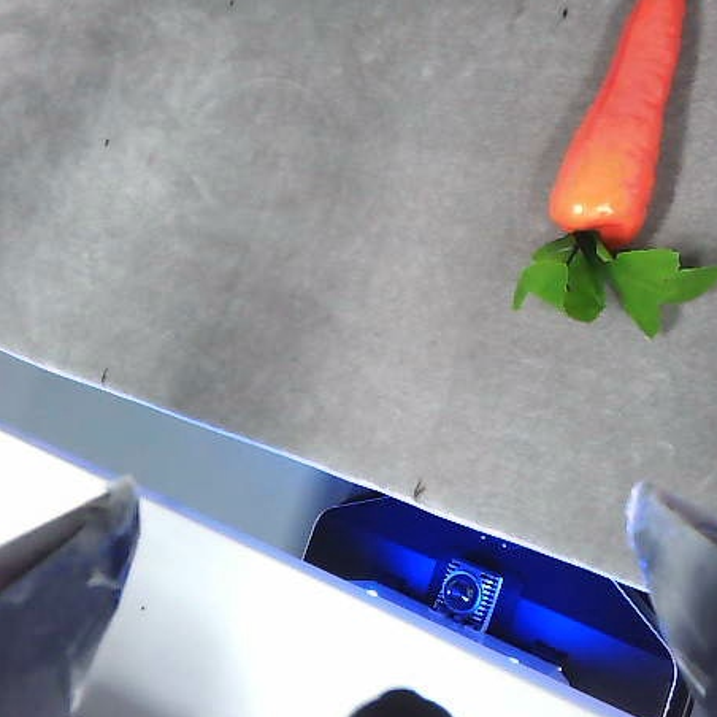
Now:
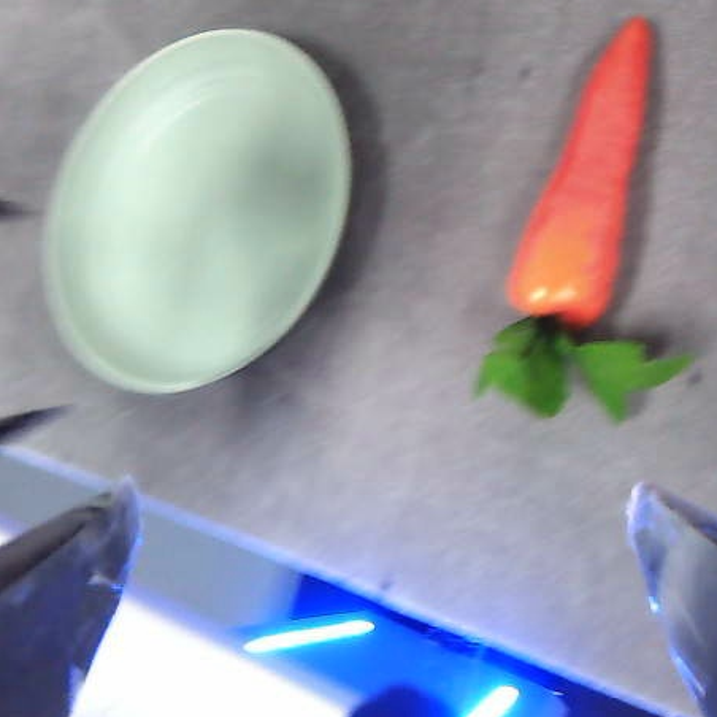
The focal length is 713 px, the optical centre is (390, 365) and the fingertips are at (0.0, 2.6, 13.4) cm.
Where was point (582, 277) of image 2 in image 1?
[621, 194]
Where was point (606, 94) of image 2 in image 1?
[645, 27]
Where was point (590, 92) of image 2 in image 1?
[630, 26]
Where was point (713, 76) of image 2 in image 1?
out of view
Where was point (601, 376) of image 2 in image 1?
[636, 291]
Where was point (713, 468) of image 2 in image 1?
out of view
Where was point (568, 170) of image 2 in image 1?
[609, 94]
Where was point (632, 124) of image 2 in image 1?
[669, 57]
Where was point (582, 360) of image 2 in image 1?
[618, 274]
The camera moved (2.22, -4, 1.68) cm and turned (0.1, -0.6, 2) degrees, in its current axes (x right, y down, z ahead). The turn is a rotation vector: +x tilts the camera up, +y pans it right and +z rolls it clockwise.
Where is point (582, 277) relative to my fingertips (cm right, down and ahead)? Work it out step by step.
In image 1: (621, 194)
Lens distortion: small
With the camera's turn undone = (621, 194) rotated by (-0.1, 0.6, -2) degrees = (623, 187)
Parallax in y = 187 - 277 = -90 px
Pixels from centre = 187 - 365 = -178 px
Depth = (focal length · move down - pixels from centre · move ahead) / parallax = (713 · (-4) - (-178) · 1.68) / (-90) = (-2852 - (-299.04)) / (-90) = -2552.96 / (-90) = 28.4 cm
Right of the camera = (x - centre x) · depth / focal length = (582 - 390) · 28.4 / 713 = 7.6 cm
Down from the camera = (y - centre y) · depth / focal length = (277 - 365) · 28.4 / 713 = -3.5 cm
From the fingertips = (right, down, depth) - fingertips = (7.6, -3.5, 28.4) - (0.0, 2.6, 13.4) = (7.6, -6.1, 15.0) cm
Between the fingers? no
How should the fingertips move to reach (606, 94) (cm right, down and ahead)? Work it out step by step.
In image 1: (645, 27)
Lens distortion: small
With the camera's turn undone = (645, 27) rotated by (-0.1, 0.6, -2) degrees = (641, 18)
Parallax in y = 18 - 94 = -76 px
Pixels from centre = 18 - 365 = -347 px
Depth = (focal length · move down - pixels from centre · move ahead) / parallax = (713 · (-4) - (-347) · 1.68) / (-76) = (-2852 - (-582.96)) / (-76) = -2269.04 / (-76) = 29.9 cm
Right of the camera = (x - centre x) · depth / focal length = (606 - 390) · 29.9 / 713 = 9.1 cm
Down from the camera = (y - centre y) · depth / focal length = (94 - 365) · 29.9 / 713 = -11.4 cm
From the fingertips = (right, down, depth) - fingertips = (9.1, -11.4, 29.9) - (0.0, 2.6, 13.4) = (9.1, -14.0, 16.5) cm
Between the fingers? no
